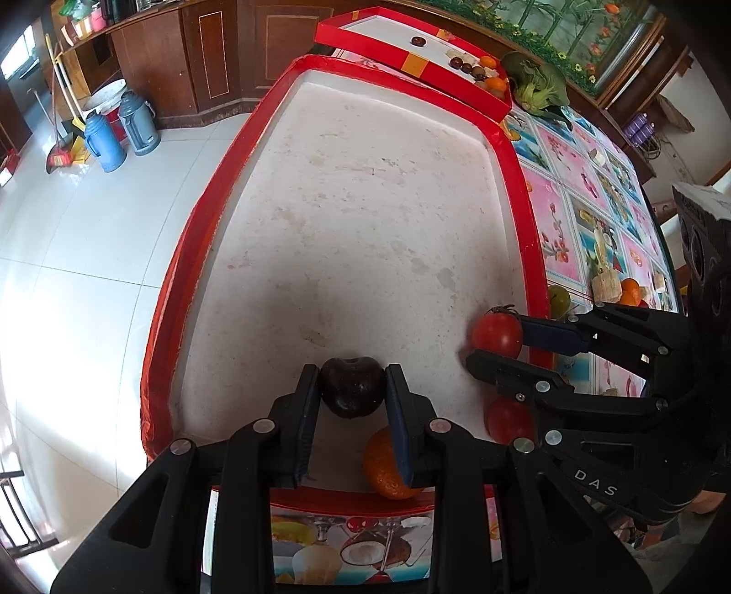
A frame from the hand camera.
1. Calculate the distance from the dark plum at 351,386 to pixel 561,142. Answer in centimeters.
Best guess: 48.5 cm.
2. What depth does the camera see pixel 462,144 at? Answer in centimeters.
Estimated at 22.0 cm.
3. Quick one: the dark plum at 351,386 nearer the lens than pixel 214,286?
yes
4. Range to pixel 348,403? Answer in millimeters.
Maybe 107 mm.
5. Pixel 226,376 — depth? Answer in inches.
Approximately 4.7 in.
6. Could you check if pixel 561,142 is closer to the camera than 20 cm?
no
